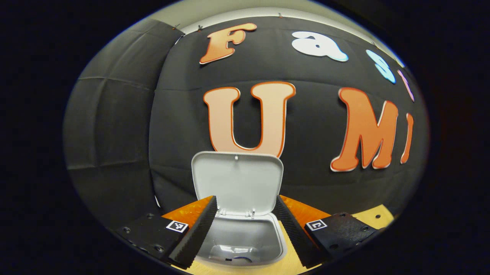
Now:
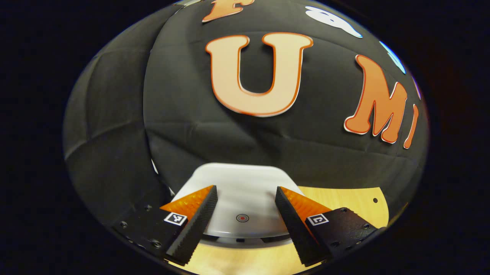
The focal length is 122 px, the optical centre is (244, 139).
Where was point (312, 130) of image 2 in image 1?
[300, 176]
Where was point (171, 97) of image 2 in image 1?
[174, 144]
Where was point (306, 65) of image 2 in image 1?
[290, 117]
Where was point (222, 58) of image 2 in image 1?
[218, 112]
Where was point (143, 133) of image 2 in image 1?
[148, 173]
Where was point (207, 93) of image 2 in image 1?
[206, 145]
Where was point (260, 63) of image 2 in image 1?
[250, 117]
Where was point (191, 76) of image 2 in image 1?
[192, 128]
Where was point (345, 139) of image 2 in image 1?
[334, 179]
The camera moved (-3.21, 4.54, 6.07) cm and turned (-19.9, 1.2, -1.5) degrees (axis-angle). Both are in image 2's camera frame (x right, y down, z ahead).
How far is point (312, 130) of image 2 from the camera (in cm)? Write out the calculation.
In image 1: (300, 176)
Lens distortion: too large to triangulate
Estimated depth ≈ 34.9 cm
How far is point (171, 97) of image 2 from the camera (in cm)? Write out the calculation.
In image 1: (174, 144)
Lens distortion: too large to triangulate
Estimated depth ≈ 40.5 cm
